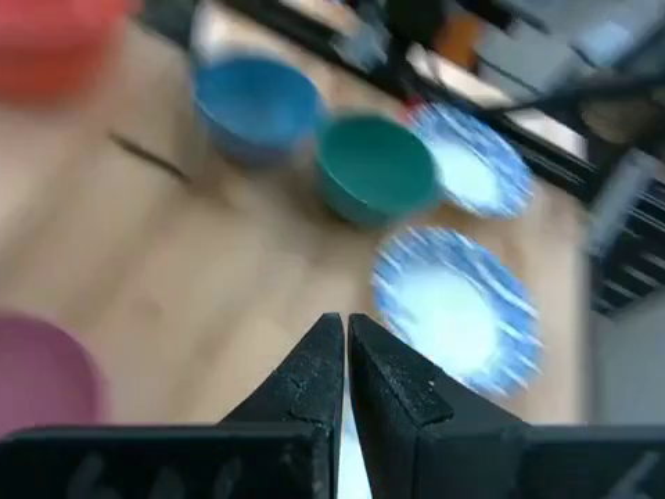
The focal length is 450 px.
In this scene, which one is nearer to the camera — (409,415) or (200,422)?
(409,415)

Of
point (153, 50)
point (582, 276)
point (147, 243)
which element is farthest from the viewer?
point (582, 276)

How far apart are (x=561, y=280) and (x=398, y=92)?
35.5 centimetres

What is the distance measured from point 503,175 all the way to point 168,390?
1.681ft

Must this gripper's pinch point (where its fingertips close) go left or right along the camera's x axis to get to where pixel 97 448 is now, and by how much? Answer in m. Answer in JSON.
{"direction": "left", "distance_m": 0.021}

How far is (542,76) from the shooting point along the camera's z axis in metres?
2.482

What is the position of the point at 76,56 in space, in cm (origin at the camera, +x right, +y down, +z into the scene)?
(-15.2, -11.5, 25.7)

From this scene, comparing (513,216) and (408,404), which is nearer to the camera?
(408,404)

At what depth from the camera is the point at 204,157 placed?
0.501 m

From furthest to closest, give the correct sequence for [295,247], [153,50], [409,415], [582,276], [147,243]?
1. [582,276]
2. [295,247]
3. [147,243]
4. [153,50]
5. [409,415]

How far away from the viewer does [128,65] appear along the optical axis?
33.1 centimetres

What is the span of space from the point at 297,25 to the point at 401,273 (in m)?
0.442

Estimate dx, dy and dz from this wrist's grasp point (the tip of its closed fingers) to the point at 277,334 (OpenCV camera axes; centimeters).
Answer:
(-5.5, 6.0, 30.7)

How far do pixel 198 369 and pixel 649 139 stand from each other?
24.92 inches

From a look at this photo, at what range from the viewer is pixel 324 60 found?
687mm

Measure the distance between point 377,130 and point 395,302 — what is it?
209mm

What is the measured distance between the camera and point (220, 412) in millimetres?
361

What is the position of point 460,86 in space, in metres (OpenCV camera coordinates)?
(0.211, -0.269, 0.757)

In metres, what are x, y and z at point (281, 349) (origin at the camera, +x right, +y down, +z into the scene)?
(-0.047, 0.092, 0.410)

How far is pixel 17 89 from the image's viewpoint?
0.255 meters

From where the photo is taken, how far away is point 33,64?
0.241 m

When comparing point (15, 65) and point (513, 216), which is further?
point (513, 216)

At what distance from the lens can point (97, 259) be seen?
39.4cm

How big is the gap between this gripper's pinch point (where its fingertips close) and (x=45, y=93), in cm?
26.8

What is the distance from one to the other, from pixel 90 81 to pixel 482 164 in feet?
1.722

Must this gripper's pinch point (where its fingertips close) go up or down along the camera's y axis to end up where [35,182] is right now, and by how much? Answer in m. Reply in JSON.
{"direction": "up", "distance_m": 0.060}

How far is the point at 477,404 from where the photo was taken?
2.55 inches
